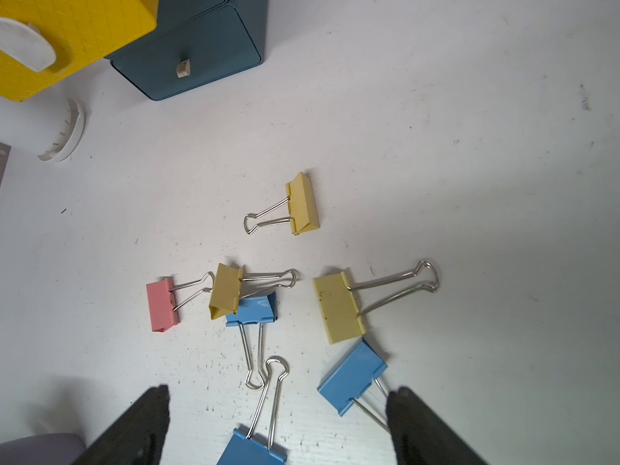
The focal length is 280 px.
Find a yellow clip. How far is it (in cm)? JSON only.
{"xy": [223, 301], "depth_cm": 25.1}
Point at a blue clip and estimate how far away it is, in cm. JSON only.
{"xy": [344, 384], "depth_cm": 21.2}
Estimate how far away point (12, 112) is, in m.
0.397
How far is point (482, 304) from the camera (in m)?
0.201
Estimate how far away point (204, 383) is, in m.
0.276
